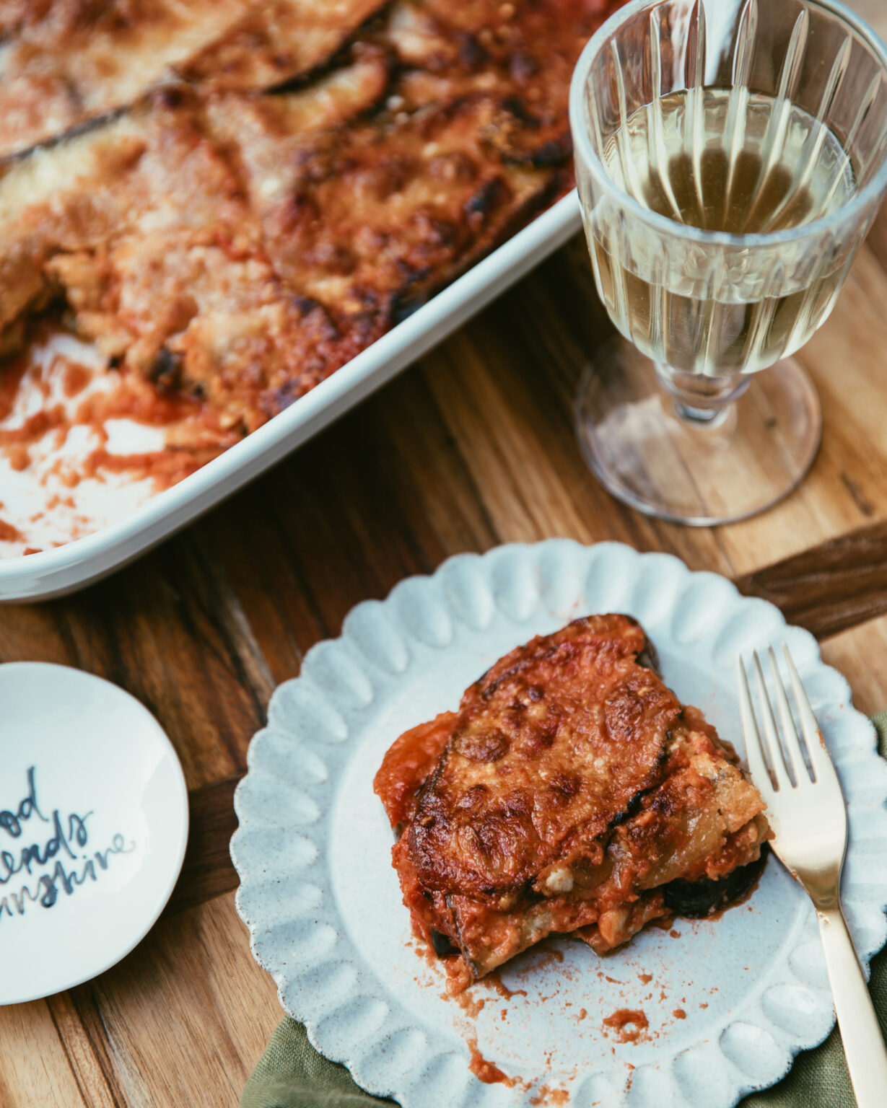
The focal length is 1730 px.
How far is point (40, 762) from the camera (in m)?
0.496
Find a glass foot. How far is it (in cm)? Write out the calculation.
Position in the image: (695, 449)
Edge pixels: (576, 425), (815, 456)
Span in the image = √((815 − 576)² + (456 − 425)²) = 241 px
True span ≈ 7.6 cm
Distance = focal length × true span / span in the image = 1730 × 7.6 / 241 = 54.6 cm
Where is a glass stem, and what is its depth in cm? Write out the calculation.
Position in the image: (701, 394)
Edge pixels: (661, 387), (737, 399)
Span in the image = √((737 − 661)² + (399 − 387)²) = 77 px
True span ≈ 2.3 cm
Distance = focal length × true span / span in the image = 1730 × 2.3 / 77 = 51.7 cm
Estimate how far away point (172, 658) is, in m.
0.522
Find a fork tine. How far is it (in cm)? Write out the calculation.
Position in the image: (753, 739)
Edge pixels: (737, 658), (766, 803)
Span in the image = √((766 − 737)² + (803 − 658)²) = 148 px
True span ≈ 4.1 cm
Distance = focal length × true span / span in the image = 1730 × 4.1 / 148 = 47.9 cm
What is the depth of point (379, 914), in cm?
46.8
